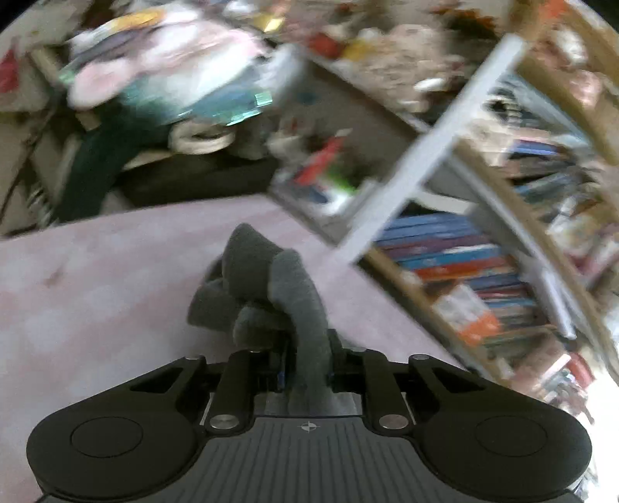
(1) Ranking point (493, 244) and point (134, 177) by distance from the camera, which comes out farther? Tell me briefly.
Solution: The farther one is point (493, 244).
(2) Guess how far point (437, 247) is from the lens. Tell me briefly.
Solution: It's roughly 0.562 meters from the lens.
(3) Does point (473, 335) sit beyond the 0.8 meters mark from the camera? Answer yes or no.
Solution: No.
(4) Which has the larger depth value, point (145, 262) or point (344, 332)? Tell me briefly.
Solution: Point (344, 332) is the farther one.
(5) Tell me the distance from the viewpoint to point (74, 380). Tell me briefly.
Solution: Its depth is about 0.106 meters.
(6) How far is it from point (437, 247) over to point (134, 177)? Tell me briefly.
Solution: My estimate is 0.553 meters.
